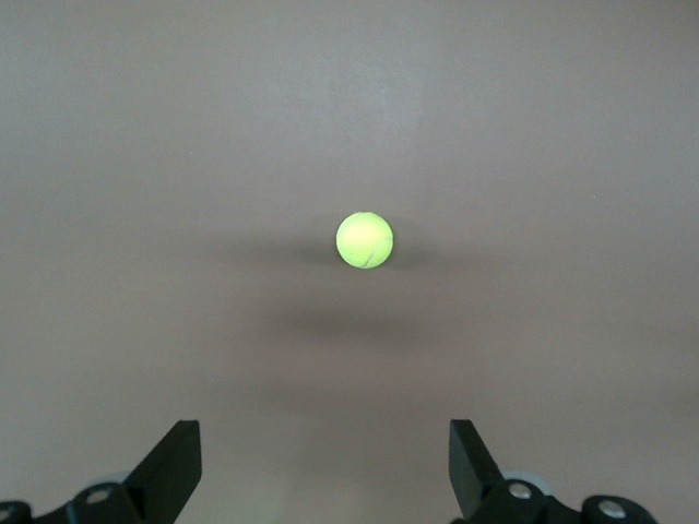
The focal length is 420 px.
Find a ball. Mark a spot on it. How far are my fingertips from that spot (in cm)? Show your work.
Where the fingertips would meet: pixel (326, 426), depth ≈ 16.4 cm
Ball: pixel (363, 239), depth ≈ 47.5 cm
Ahead = object depth - fingertip depth = 47.5 - 16.4 = 31.1 cm
Right of the fingertips ≈ 2.2 cm
Down from the fingertips ≈ -9.3 cm
Total distance = sqrt(ahead^2 + right^2 + down^2) = sqrt(31.1^2 + 2.2^2 + (-9.3)^2) = 32.5 cm
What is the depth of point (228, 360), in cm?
56.7
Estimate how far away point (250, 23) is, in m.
0.47
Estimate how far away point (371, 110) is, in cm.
48.9
